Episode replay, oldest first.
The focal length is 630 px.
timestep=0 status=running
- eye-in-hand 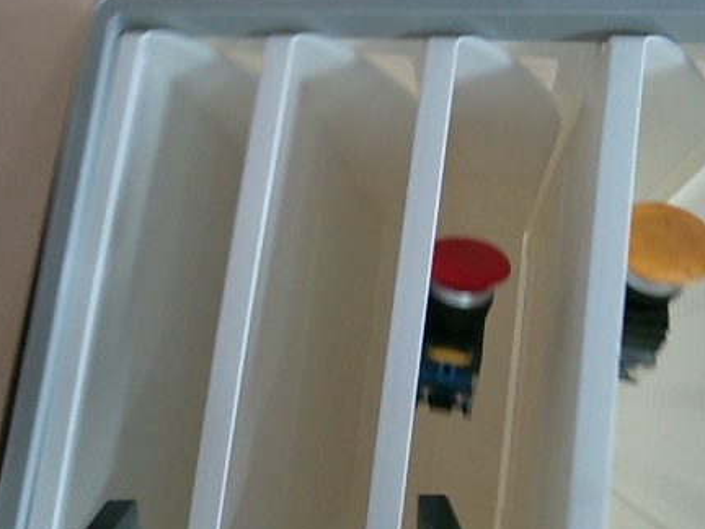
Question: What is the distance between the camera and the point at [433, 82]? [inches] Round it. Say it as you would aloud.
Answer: Ten inches.

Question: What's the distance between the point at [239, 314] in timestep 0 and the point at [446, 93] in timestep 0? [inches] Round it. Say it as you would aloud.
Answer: Five inches.

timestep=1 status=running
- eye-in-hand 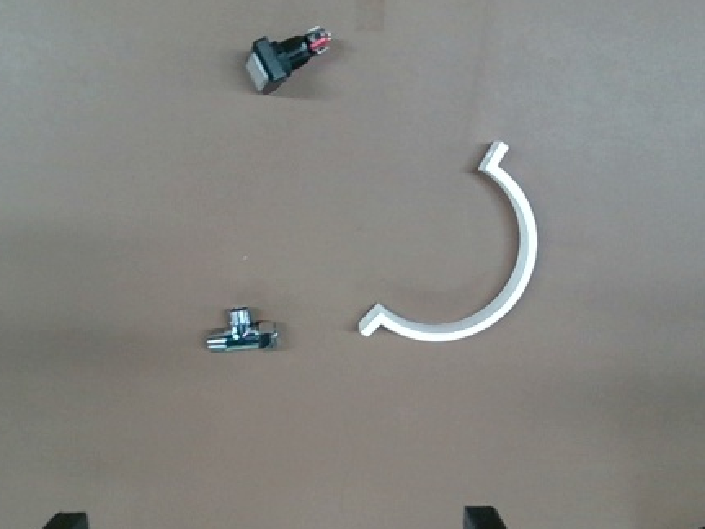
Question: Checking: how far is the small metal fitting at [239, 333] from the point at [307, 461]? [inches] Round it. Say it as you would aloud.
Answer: Six inches.

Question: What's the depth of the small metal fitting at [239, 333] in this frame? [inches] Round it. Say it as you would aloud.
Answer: Twenty-one inches.

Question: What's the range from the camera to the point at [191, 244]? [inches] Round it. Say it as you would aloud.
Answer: Twenty-one inches.

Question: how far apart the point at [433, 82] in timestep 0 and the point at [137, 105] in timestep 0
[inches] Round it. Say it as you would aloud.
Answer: Five inches.

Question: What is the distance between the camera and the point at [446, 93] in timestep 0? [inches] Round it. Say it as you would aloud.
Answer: Ten inches.

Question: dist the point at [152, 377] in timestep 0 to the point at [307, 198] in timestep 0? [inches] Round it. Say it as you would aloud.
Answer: Five inches.

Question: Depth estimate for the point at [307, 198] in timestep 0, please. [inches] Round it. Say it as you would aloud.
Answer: Thirteen inches.

